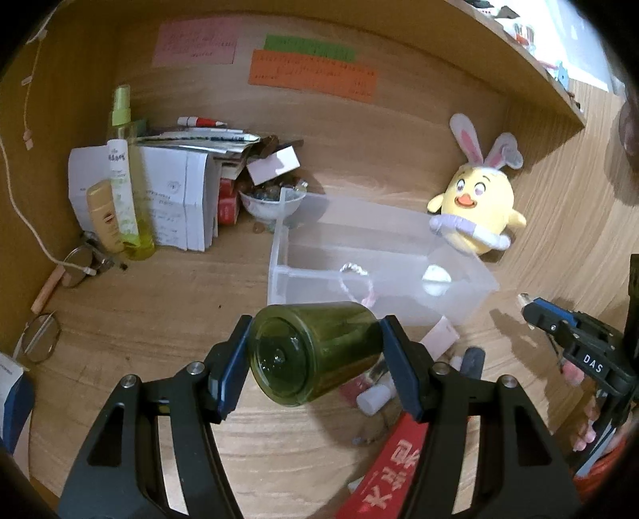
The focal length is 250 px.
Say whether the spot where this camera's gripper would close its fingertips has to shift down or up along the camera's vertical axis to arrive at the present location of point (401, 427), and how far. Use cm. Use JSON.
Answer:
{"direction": "down", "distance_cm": 8.9}

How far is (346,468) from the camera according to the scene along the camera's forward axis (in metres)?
0.134

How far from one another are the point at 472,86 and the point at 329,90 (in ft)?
0.991

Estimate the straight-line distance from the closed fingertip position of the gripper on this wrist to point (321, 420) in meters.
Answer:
0.103

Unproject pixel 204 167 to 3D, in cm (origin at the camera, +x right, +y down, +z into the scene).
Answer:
(-12.3, -9.7, 23.0)

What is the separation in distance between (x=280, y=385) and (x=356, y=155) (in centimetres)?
41.2

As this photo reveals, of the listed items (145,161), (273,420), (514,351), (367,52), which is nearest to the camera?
(273,420)

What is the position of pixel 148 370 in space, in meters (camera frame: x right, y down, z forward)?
(-0.151, 0.100, 0.162)

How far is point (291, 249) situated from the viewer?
339 mm

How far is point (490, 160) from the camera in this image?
0.374m

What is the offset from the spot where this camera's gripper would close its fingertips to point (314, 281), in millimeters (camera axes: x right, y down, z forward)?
(-3, -16, 67)

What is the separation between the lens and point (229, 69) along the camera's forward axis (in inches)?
11.17

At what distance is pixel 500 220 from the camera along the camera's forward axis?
0.349 m

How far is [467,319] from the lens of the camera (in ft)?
0.919

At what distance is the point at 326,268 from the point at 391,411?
0.194 metres

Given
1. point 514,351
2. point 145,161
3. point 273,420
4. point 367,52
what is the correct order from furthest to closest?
point 367,52
point 514,351
point 145,161
point 273,420

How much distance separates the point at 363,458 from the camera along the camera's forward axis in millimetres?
142

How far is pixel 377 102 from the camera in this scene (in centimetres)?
35.5

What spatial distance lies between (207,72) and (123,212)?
0.837ft

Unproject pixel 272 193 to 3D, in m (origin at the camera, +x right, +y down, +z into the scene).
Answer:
(-0.066, -0.092, 0.336)

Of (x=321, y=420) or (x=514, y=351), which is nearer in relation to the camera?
(x=321, y=420)

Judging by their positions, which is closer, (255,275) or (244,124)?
(255,275)

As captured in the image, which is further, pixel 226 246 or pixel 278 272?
pixel 226 246

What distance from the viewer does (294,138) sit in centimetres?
38.0

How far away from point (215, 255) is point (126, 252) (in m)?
0.132

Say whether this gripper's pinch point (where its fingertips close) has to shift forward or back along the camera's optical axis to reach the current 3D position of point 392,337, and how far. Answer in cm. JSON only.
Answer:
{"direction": "back", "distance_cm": 3.5}
